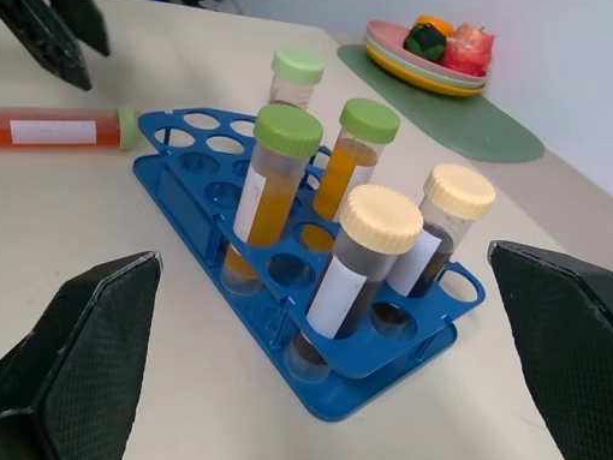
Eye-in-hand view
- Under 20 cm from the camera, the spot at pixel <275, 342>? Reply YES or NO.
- NO.
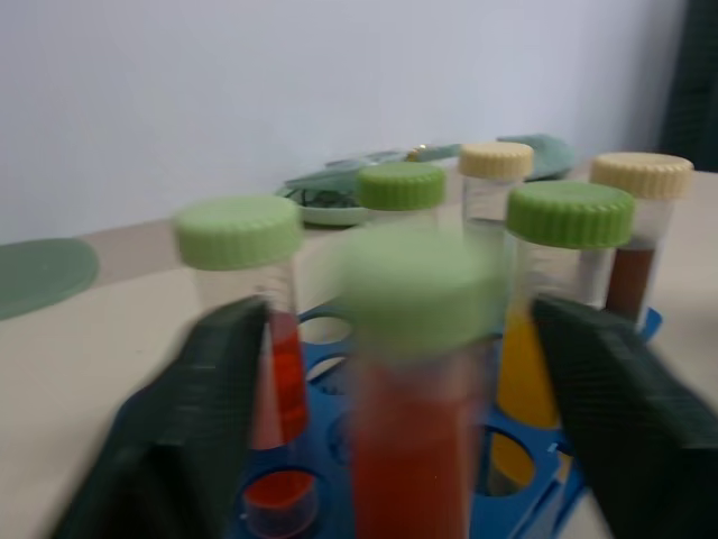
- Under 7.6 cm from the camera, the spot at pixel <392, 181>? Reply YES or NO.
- NO.
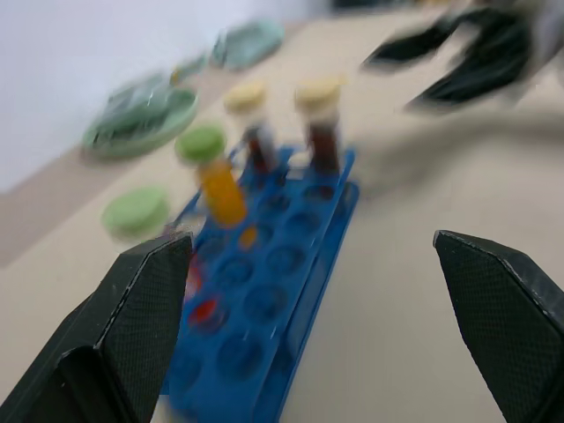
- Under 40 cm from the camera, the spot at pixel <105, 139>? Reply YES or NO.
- NO.
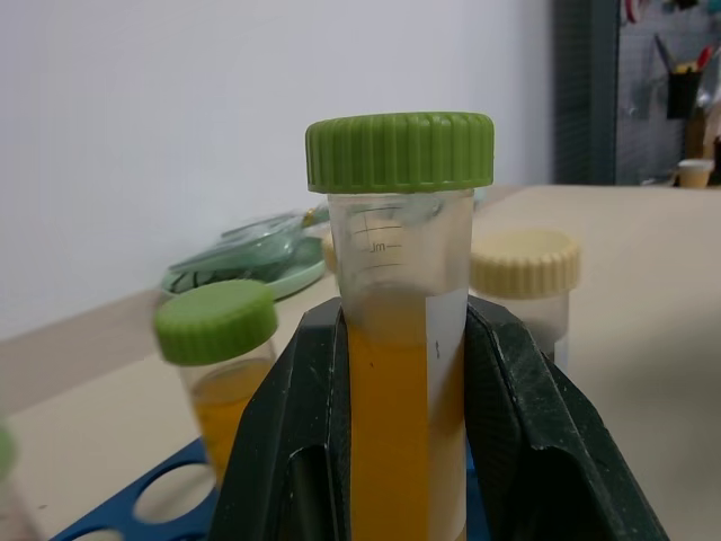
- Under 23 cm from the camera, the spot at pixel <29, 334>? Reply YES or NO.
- NO.
